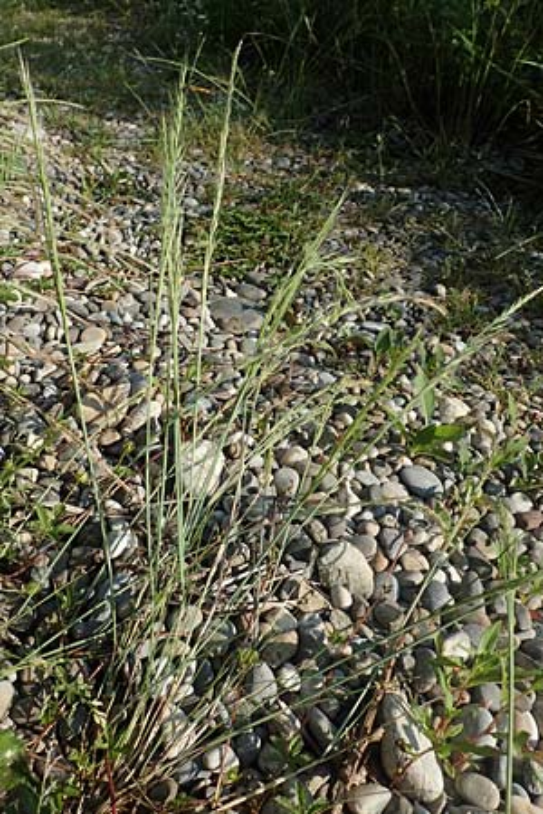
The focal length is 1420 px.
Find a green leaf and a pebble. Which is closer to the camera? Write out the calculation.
Green leaf: at (424, 395), depth ≈ 150.9 cm
Pebble: at (408, 753), depth ≈ 123.1 cm
Depths: 123.1 < 150.9
Answer: pebble
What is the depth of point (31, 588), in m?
1.309
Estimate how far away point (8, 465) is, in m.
1.400
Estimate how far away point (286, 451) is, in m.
1.529
